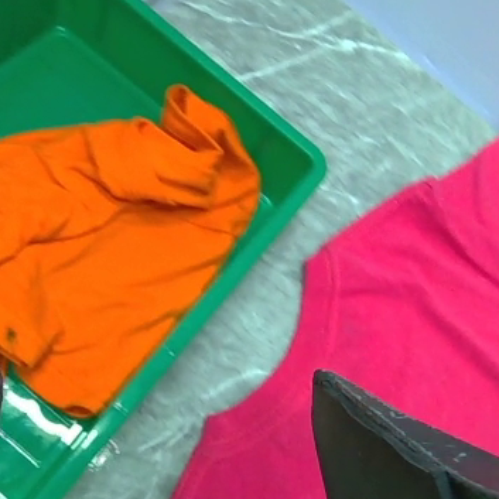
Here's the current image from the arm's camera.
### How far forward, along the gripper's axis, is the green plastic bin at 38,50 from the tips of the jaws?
0.331 m

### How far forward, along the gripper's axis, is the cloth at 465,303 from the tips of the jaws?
0.212 m

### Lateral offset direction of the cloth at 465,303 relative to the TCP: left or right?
right

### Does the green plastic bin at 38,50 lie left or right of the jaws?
left

